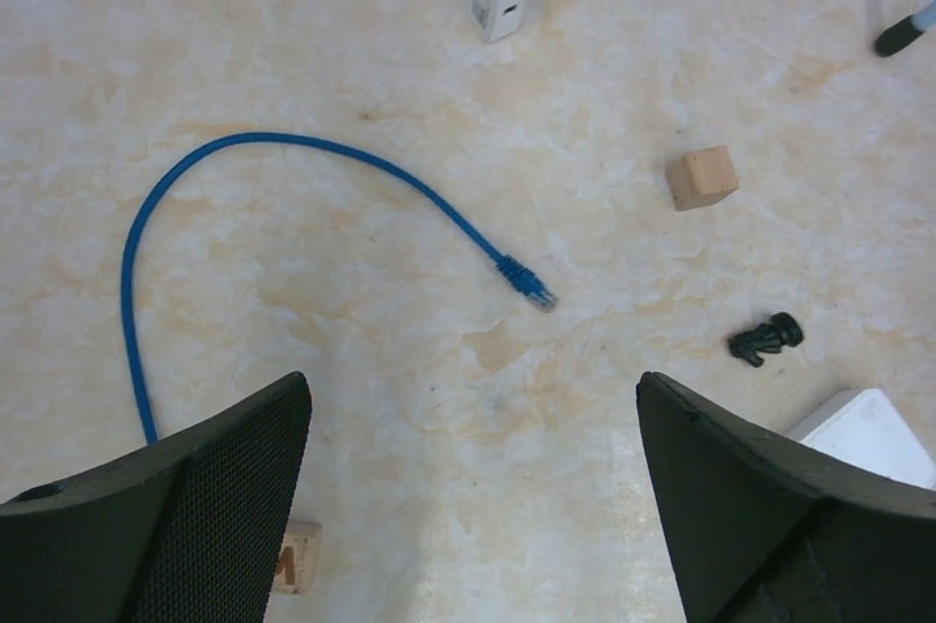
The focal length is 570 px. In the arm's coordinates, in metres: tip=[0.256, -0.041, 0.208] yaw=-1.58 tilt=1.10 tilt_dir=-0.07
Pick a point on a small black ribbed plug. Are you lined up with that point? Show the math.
Small black ribbed plug: at (778, 333)
Going straight down, the gripper lands at: (432, 420)
Offset right in the image ≈ 0.217 m
Offset up in the image ≈ 0.056 m
Image right, in the arm's axes = (cos(yaw), sin(yaw)) = (cos(-1.58), sin(-1.58)) = (-0.009, -1.000)
Image up, in the arm's axes = (-sin(yaw), cos(yaw)) = (1.000, -0.009)
Move = offset right × image right + offset up × image up = 0.217 × (-0.009, -1.000) + 0.056 × (1.000, -0.009) = (0.054, -0.218) m
New position = tip + move = (0.256, -0.041) + (0.054, -0.218) = (0.310, -0.259) m
Length of the move = √(0.054² + (-0.218)²) = 0.225 m
Lined up (within 0.02 m)? 0.225 ≥ 0.02, so no
